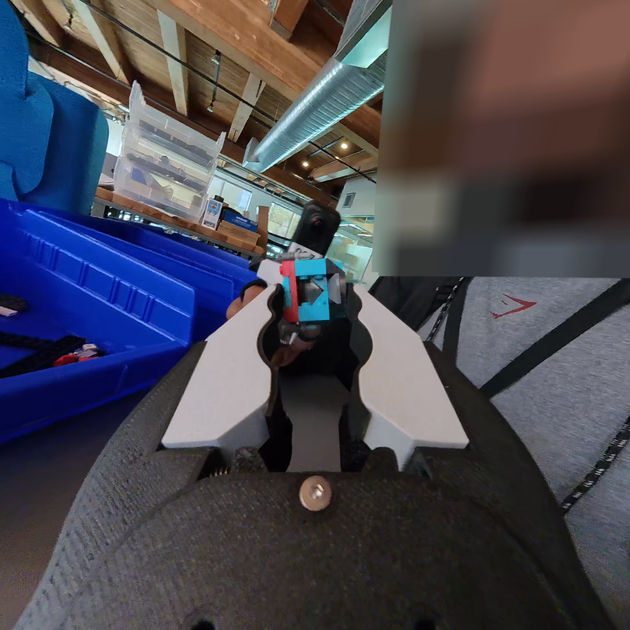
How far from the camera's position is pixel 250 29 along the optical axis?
274.7 cm

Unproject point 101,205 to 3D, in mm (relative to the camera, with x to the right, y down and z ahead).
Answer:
(-1020, -522, 1265)

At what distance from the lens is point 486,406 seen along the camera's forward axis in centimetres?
7.1

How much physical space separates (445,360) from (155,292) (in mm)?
265

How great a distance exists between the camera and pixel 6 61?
1.041ft

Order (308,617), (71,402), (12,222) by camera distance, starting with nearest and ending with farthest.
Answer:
1. (308,617)
2. (71,402)
3. (12,222)

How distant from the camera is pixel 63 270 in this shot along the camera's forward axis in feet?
0.945

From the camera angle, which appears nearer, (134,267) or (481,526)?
(481,526)

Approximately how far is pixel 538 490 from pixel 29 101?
58.8 cm

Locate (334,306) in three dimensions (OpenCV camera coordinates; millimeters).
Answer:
(11, -5, 146)

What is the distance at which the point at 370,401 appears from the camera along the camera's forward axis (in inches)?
2.85

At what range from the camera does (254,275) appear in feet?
1.767

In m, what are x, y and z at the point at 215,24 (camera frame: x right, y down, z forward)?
(-0.995, -2.909, 2.649)

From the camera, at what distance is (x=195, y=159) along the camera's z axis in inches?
57.70

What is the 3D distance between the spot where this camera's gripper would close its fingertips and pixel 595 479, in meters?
0.258

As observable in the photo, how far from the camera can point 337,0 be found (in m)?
2.497

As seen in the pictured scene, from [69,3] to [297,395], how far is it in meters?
7.164

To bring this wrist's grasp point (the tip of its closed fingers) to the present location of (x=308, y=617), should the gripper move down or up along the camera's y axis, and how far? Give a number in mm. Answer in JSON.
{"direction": "down", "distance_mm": 59}

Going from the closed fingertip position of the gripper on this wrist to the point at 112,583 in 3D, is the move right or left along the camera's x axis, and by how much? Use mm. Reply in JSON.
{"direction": "left", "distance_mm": 31}

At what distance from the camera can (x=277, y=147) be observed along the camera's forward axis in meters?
4.209

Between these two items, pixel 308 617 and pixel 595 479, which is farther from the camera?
pixel 595 479

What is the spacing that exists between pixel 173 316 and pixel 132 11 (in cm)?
612.6

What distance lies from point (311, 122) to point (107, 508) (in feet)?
12.346

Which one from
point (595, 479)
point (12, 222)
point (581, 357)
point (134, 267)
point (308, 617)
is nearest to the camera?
point (308, 617)

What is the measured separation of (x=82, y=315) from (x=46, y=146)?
0.269 meters

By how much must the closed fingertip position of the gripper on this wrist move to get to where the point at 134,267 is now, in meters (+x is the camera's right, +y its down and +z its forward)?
(-0.180, -0.031, 0.112)

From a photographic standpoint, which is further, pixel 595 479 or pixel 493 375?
pixel 493 375
